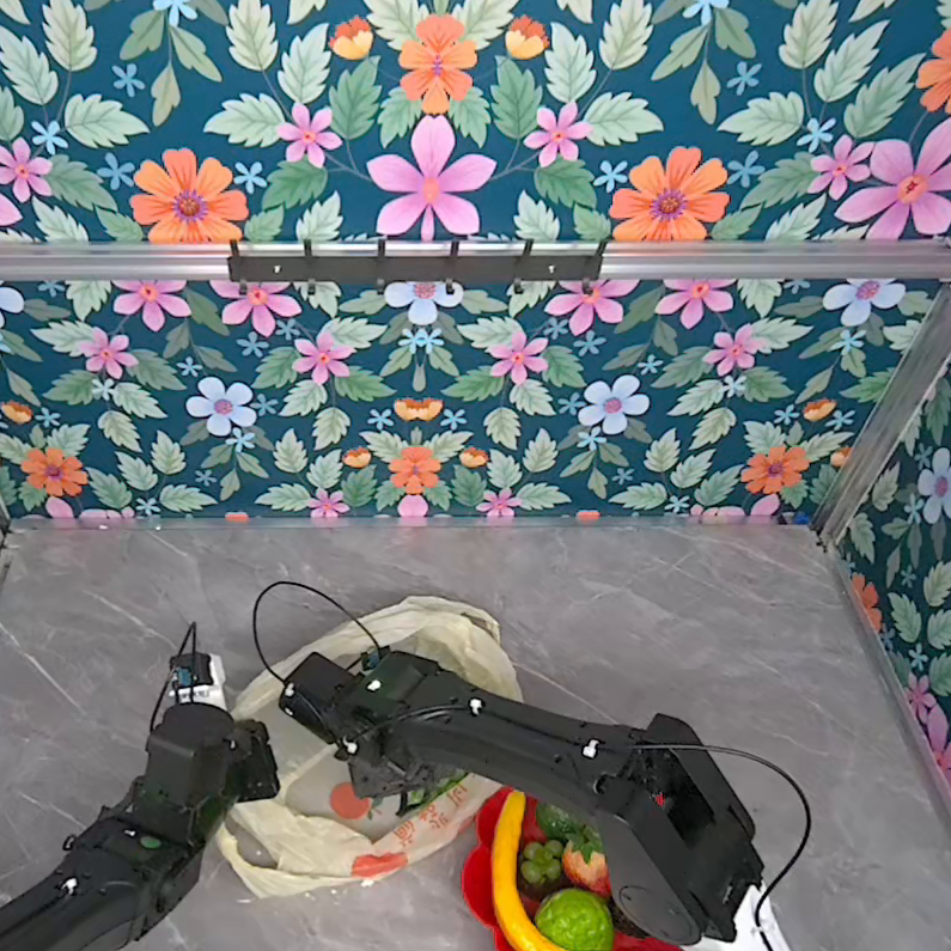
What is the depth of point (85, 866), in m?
0.603
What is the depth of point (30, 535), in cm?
122.8
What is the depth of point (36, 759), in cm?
100.2
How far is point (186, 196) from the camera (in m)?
0.909
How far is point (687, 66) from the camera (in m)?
0.812
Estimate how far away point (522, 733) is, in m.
0.620
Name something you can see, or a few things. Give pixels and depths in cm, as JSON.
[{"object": "yellow fake banana", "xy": [526, 932], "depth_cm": 81.8}, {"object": "cream plastic fruit-print bag", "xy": [321, 831], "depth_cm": 87.7}, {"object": "black hook rail", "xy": [248, 270], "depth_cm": 94.4}]
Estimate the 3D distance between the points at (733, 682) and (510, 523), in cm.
37.4
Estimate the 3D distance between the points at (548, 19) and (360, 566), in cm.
64.5
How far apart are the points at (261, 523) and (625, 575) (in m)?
0.509
